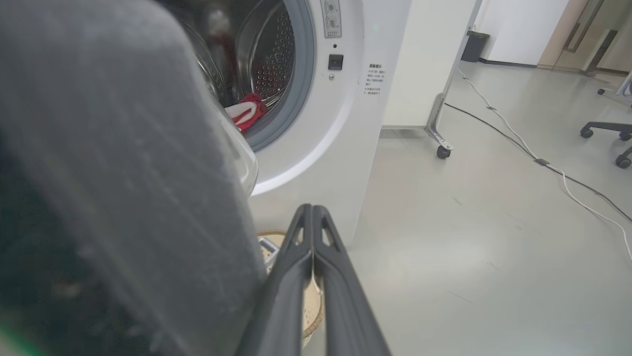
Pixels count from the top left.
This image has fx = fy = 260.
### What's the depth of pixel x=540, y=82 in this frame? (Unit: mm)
2232

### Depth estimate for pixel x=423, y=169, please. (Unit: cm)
98.4

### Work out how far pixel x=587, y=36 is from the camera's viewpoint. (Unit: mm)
2531

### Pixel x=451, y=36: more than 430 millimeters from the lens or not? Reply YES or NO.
YES

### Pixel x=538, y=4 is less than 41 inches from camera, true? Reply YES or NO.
NO

